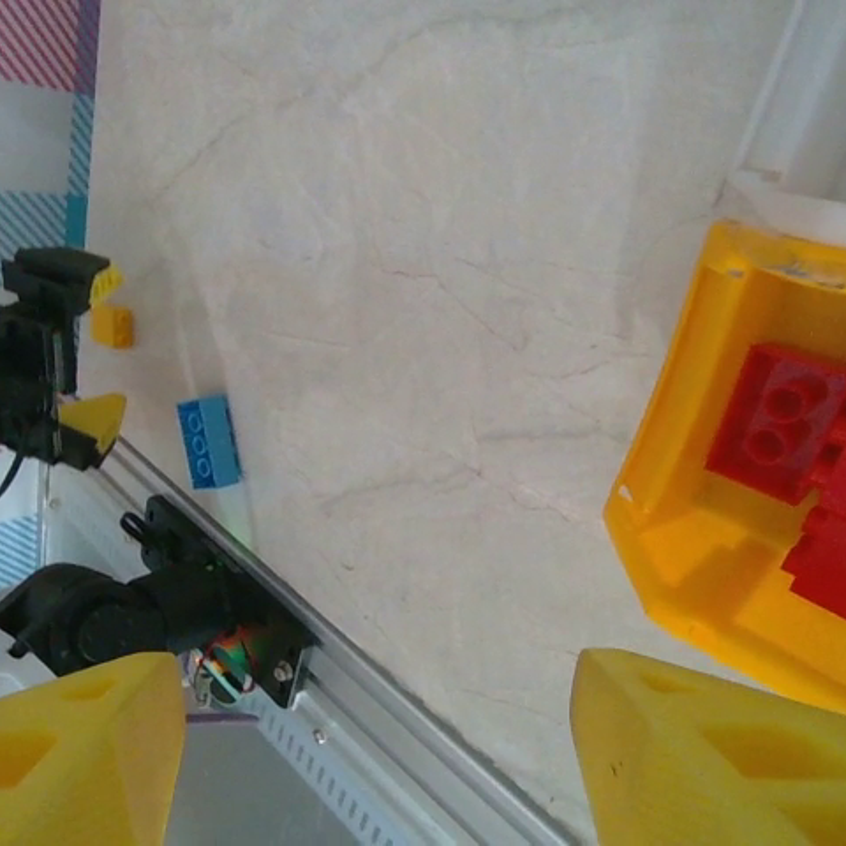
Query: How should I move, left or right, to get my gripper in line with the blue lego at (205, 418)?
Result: left
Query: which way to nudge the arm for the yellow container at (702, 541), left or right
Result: right
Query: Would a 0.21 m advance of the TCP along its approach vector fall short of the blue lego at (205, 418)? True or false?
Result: true
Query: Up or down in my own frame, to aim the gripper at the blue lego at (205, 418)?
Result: down
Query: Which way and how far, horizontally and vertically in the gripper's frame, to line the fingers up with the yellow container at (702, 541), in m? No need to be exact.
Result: 0.12 m to the right, then 0.08 m down
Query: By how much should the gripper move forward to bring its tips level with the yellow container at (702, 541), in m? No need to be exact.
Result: about 0.14 m
